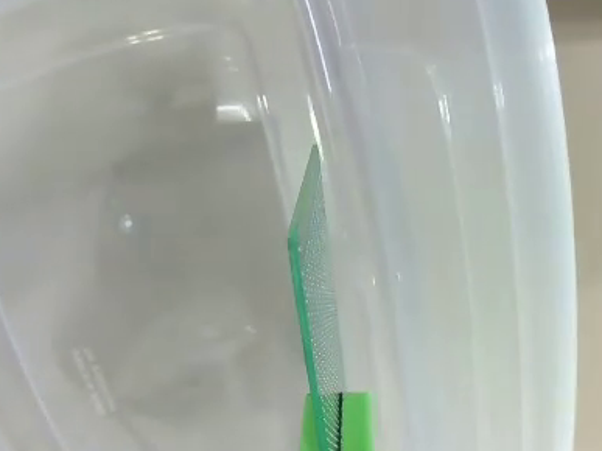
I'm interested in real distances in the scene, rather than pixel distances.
[request] Give me the direct distance from the spot at (467,44) to the spot at (266,193).
[reply] 10.2cm
[request] Need depth of the spot at (265,115) from the camera.
[reply] 20.4cm
[request] The spot at (80,333) is how far from the camera?
[reply] 20.5cm
[request] is the spot at (114,434) behind the spot at (537,153) depth-wise
[reply] yes
[request] Pick the farther one: the spot at (266,193) or the spot at (553,347).
[reply] the spot at (266,193)
[request] Please report the distance between the lens and the spot at (467,44).
[reply] 13.1cm
